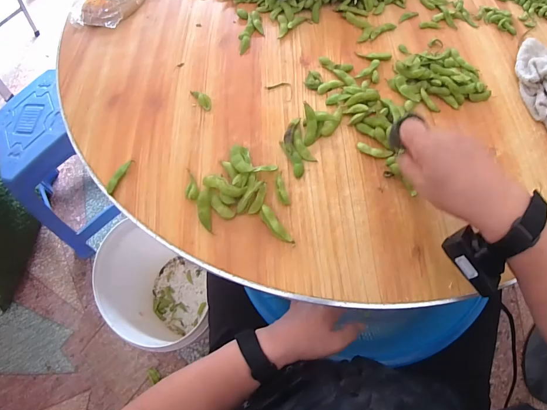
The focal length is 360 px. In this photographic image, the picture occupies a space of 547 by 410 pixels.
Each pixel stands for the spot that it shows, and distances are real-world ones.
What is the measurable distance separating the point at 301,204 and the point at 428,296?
171mm

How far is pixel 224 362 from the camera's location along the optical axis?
0.356 meters

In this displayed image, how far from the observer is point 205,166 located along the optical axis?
1.350 feet

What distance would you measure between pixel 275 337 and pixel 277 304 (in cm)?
10.8

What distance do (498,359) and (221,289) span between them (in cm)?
97.0

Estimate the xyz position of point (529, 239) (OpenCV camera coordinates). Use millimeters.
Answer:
(211, 34, 246)

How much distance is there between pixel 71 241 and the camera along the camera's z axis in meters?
1.101

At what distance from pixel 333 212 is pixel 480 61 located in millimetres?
349

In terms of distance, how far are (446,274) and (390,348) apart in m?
0.136

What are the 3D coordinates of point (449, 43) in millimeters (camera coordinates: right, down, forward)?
(268, -252, 471)

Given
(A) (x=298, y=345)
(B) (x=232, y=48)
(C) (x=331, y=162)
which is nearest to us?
(A) (x=298, y=345)

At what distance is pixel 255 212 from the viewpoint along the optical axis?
15.22 inches

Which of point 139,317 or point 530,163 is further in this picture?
point 139,317

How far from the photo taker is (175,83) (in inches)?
17.85

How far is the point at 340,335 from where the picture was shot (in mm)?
395

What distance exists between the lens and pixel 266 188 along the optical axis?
0.396 meters

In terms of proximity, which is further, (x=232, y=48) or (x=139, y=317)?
(x=139, y=317)

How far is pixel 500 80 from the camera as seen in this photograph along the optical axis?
44.8 cm

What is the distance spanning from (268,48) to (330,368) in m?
0.426

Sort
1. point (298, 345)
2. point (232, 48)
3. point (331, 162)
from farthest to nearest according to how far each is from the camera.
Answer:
point (232, 48), point (331, 162), point (298, 345)

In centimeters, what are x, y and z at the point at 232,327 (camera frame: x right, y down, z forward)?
(-7.4, 20.3, 57.9)

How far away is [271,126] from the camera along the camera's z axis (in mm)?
426
